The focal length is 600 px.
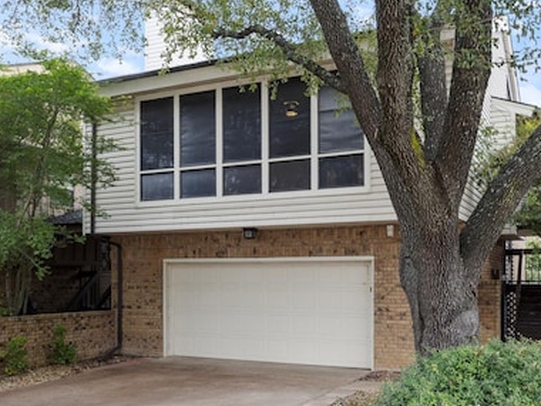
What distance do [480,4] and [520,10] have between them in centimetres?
35

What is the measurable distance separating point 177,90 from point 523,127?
6.16 meters

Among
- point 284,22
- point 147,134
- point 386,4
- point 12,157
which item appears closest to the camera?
point 386,4

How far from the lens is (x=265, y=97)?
9949 mm

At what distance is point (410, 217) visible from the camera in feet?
17.7

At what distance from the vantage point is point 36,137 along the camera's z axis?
966cm

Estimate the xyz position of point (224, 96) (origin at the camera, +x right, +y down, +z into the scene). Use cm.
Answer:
(-80, -185, 1040)

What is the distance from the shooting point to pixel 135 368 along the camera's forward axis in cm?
1054

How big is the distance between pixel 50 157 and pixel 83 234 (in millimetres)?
2292

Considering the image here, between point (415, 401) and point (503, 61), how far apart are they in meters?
3.78

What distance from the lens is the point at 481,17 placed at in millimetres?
5444

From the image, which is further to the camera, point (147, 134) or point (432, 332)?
point (147, 134)

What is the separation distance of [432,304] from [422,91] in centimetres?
223

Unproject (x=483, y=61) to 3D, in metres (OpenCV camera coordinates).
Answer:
(1.88, -1.25, 5.33)

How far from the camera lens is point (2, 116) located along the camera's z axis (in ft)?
30.3

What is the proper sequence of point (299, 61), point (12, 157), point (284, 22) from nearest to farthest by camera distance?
point (299, 61) < point (284, 22) < point (12, 157)

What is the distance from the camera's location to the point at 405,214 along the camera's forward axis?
214 inches

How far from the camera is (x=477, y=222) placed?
5526mm

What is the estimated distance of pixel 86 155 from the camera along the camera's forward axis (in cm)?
1054

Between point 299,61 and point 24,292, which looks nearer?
point 299,61

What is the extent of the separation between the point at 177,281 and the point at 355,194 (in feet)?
14.4

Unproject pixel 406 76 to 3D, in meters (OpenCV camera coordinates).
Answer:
(1.12, -1.05, 4.98)

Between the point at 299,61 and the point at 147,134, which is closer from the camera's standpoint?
the point at 299,61
